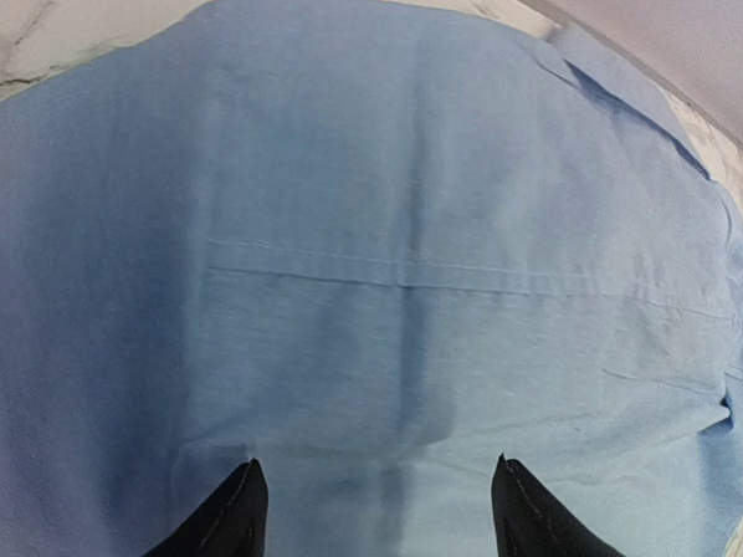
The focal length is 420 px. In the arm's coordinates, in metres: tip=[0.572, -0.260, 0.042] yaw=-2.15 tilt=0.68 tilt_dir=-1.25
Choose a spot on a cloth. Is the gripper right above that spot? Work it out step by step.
Cloth: pixel (372, 249)
Going straight down, the gripper lands at: (340, 452)
Error right in the picture ≈ 0.010 m
Error up in the picture ≈ 0.060 m
Picture right, in the arm's axes = (cos(yaw), sin(yaw)) = (cos(-2.15), sin(-2.15)) = (-0.547, -0.837)
Picture up, in the arm's axes = (-sin(yaw), cos(yaw)) = (0.837, -0.547)
Move = error right × picture right + error up × picture up = 0.010 × (-0.547, -0.837) + 0.060 × (0.837, -0.547) = (0.045, -0.041) m
Target = tip + move = (0.572, -0.260) + (0.045, -0.041) = (0.617, -0.301) m
Length of the move = √(0.045² + (-0.041)²) = 0.061 m
Lined up (within 0.02 m)? 0.061 ≥ 0.02, so no
